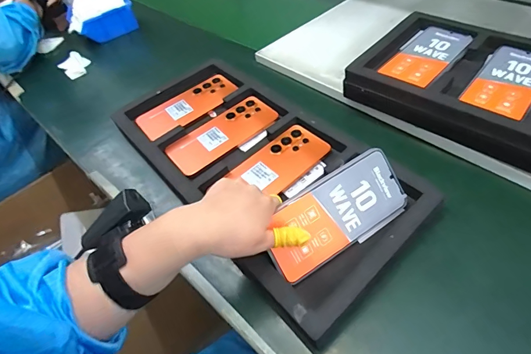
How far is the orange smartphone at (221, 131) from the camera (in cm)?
56.0
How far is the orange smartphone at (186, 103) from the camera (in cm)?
61.2
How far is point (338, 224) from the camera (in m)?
0.40
